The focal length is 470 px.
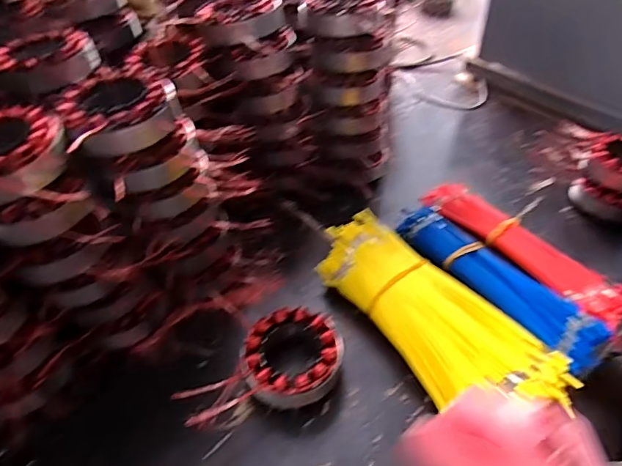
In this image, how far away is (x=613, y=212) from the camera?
557mm

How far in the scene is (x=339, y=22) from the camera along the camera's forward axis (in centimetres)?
49.2

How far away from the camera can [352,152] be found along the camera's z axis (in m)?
0.587

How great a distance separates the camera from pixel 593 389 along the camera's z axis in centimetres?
97.7

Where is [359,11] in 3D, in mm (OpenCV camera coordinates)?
(50, -229, 484)

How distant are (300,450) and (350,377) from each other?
0.080 metres

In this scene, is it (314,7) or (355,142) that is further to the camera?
(355,142)

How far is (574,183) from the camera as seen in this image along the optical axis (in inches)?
22.80

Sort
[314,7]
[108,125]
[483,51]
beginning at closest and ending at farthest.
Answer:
[108,125] → [314,7] → [483,51]

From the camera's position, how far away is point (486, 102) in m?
0.795

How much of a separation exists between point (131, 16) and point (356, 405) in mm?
534

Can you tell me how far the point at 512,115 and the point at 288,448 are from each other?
2.025 feet

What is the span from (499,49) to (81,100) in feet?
2.093

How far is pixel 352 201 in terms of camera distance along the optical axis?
1.936ft

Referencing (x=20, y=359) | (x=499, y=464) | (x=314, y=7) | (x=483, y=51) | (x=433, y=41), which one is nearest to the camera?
(x=499, y=464)

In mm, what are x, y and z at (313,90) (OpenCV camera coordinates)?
(4, -174, 571)

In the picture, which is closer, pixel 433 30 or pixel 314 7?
pixel 314 7

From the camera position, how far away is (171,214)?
42.7 cm

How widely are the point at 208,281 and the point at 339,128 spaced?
232mm

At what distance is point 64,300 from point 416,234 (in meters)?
0.353

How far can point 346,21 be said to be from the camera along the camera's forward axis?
48.8 centimetres

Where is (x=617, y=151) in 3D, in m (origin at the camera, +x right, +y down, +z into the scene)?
(0.380, -0.101, 0.571)

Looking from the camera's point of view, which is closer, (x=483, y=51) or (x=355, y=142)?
(x=355, y=142)
